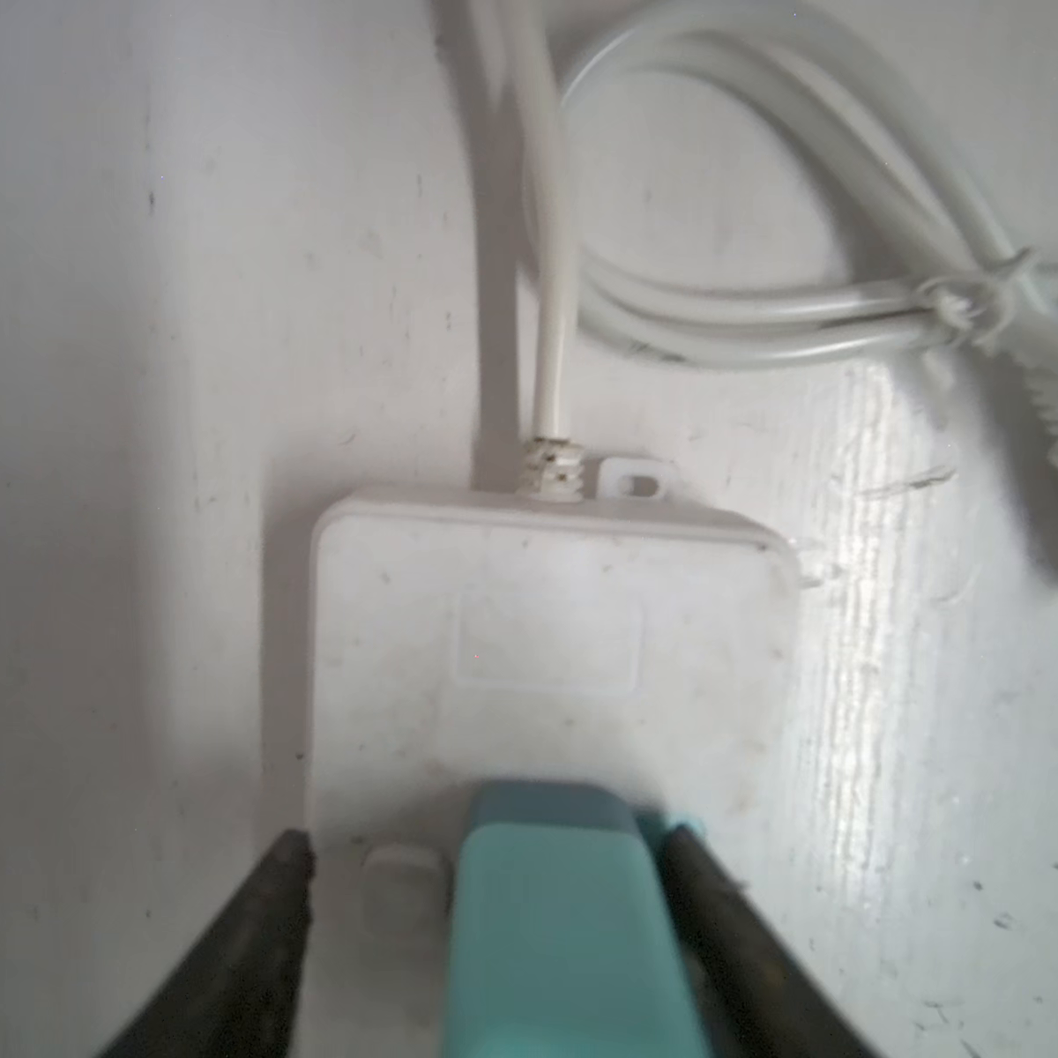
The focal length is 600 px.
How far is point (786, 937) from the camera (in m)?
0.129
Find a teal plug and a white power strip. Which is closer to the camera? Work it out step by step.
Teal plug: pixel (556, 917), depth ~ 7.0 cm
White power strip: pixel (547, 587), depth ~ 9.4 cm
Compare the depths: 7.0 < 9.4
Closer to the camera: teal plug
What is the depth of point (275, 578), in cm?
12.5
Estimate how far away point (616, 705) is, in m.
0.095
